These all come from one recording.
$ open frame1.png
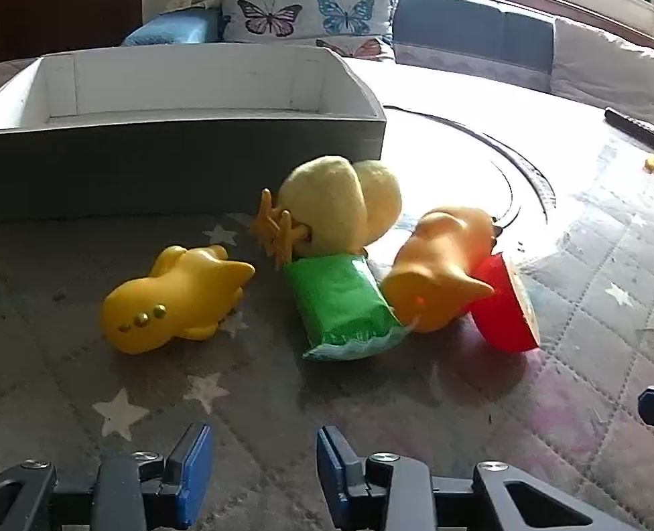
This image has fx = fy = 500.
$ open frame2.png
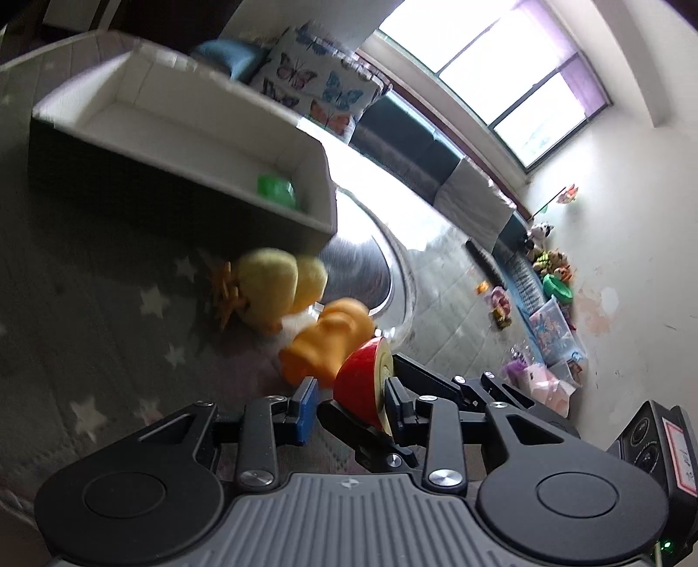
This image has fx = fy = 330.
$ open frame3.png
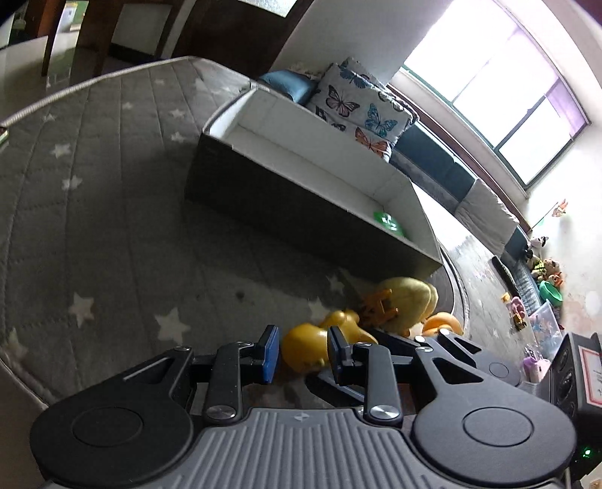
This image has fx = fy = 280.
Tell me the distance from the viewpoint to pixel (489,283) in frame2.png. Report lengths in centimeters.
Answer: It's 73.2 centimetres away.
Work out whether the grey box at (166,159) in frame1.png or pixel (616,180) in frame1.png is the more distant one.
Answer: Pixel (616,180) in frame1.png, it's more distant.
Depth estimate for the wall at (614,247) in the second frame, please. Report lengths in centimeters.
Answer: Somewhere near 173.1 centimetres.
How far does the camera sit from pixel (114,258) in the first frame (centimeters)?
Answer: I'd say 27.3 centimetres.
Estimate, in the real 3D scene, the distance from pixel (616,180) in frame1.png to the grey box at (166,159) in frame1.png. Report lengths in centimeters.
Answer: That's roughly 47.1 centimetres.
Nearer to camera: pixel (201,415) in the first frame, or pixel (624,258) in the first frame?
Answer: That would be pixel (201,415) in the first frame.
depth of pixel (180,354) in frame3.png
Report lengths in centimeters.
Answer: Roughly 8.9 centimetres from the viewpoint.
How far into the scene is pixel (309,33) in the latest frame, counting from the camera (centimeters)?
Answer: I'd estimate 143.7 centimetres.
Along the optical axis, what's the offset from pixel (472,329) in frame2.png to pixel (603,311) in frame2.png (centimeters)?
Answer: Around 120.0 centimetres deeper.
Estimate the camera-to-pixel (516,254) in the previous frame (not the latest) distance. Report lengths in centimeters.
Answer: Looks like 228.3 centimetres.
